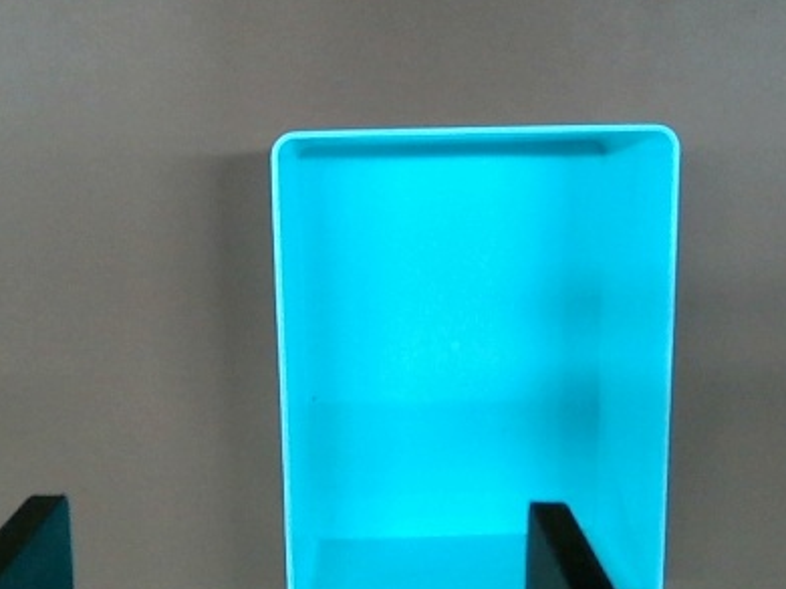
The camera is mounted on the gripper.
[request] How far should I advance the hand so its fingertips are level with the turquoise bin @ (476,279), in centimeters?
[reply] 39.4 centimetres.
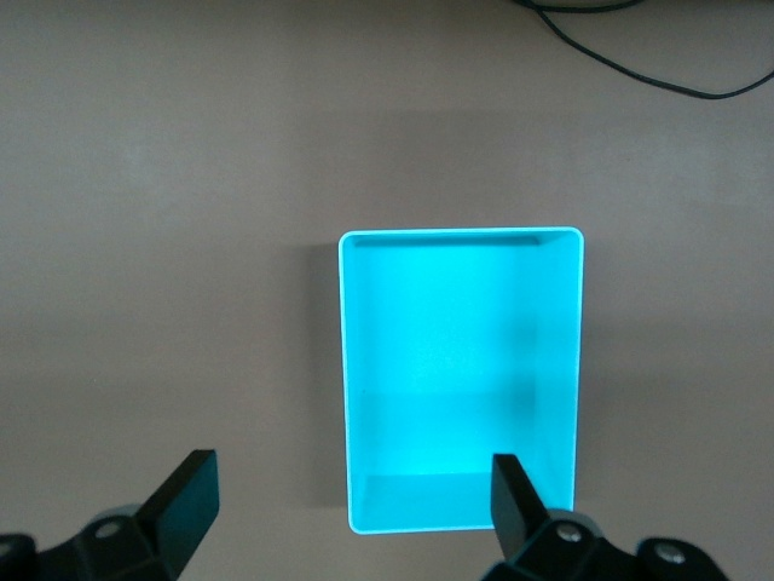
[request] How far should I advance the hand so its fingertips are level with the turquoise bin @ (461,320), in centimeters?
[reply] 39.4 centimetres.
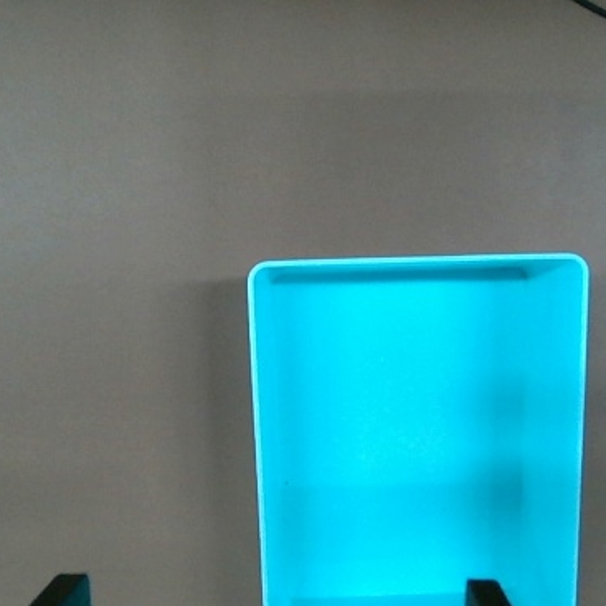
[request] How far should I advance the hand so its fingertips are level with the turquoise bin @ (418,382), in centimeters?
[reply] 38.8 centimetres.
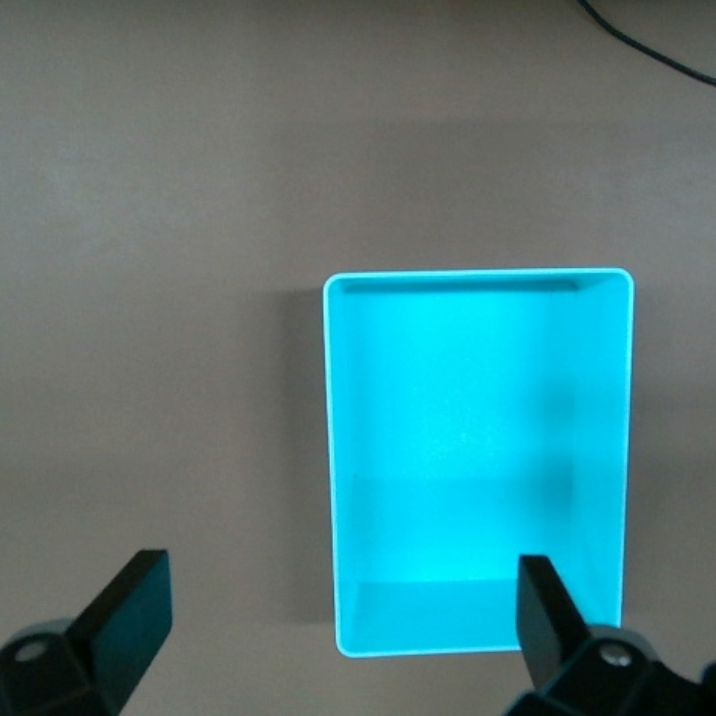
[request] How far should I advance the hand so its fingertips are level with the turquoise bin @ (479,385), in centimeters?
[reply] 39.4 centimetres.
